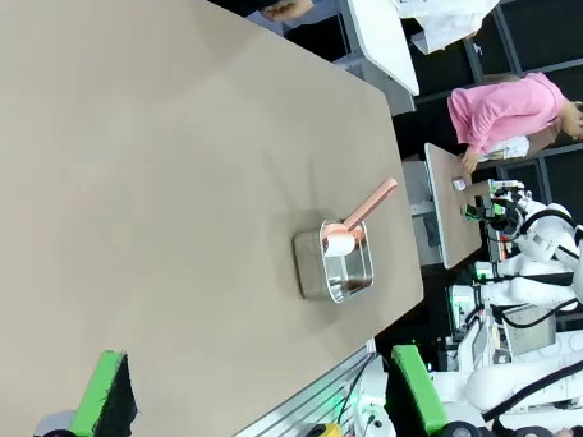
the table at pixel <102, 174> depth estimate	43.3 centimeters.
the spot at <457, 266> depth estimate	244.4 centimeters.
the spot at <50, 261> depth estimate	36.6 centimeters.
